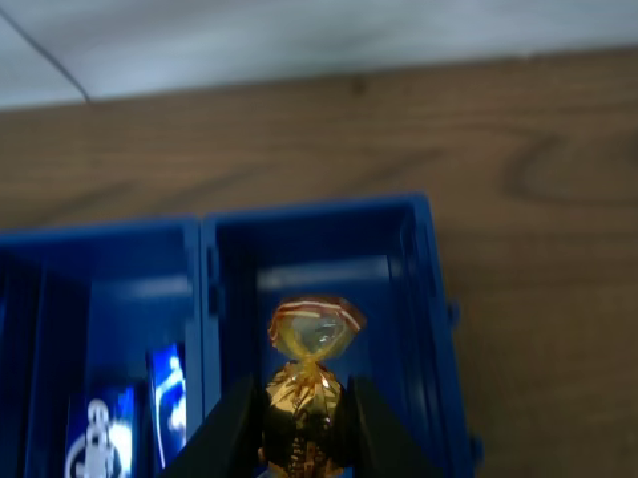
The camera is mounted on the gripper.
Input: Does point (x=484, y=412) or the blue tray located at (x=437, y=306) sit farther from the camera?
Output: point (x=484, y=412)
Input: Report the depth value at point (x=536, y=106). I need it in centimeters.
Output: 29.4
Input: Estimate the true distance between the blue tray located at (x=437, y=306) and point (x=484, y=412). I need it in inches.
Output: 4.1
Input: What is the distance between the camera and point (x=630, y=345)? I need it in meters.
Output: 0.248
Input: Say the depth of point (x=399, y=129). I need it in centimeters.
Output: 29.1
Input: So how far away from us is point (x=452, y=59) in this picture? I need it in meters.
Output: 0.296
